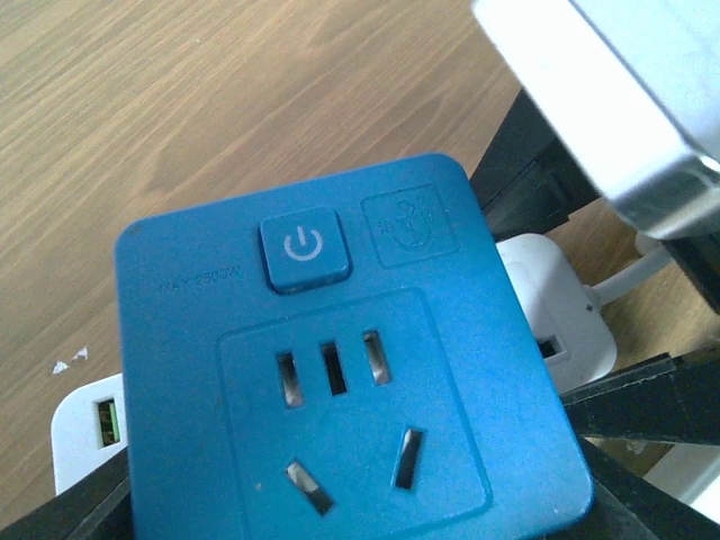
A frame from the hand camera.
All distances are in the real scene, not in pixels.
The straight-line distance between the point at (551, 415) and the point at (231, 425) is 4 cm.
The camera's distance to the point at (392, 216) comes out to 7 cm.
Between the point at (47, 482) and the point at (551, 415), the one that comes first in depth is the point at (551, 415).
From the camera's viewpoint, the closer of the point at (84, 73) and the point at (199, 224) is the point at (199, 224).
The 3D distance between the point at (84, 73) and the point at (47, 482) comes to 19 cm.
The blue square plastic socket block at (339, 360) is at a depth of 6 cm.
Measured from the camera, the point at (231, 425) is 6 cm away.
